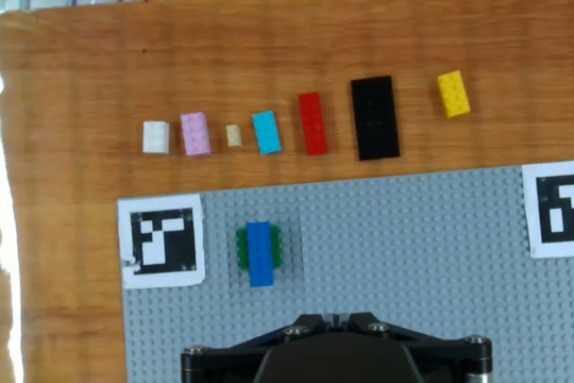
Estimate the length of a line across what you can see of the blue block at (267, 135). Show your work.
True span ~ 3.2 cm
Endpoints: (262, 113), (271, 153)
Span in pixels = sqrt((271 - 262)**2 + (153 - 113)**2) = 41 px
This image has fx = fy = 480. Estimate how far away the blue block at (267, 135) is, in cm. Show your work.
Distance = focal length * true span / span in pixels = 480 * 3.2 / 41 = 37.5 cm
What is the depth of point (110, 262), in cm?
38.6
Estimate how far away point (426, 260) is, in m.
0.369
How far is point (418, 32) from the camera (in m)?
0.378
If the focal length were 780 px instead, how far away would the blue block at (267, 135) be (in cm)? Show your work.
Distance = focal length * true span / span in pixels = 780 * 3.2 / 41 = 60.9 cm
